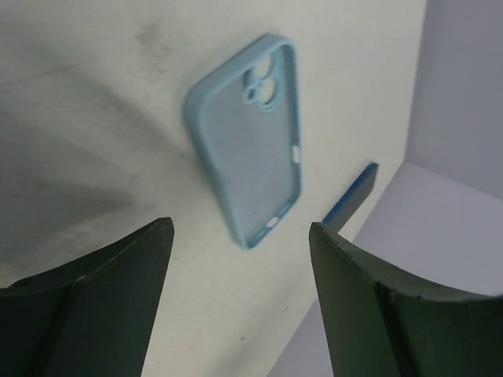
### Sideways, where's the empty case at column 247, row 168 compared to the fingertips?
Right by 0.3 cm.

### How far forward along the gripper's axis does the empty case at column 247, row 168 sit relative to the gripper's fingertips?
6.6 cm.

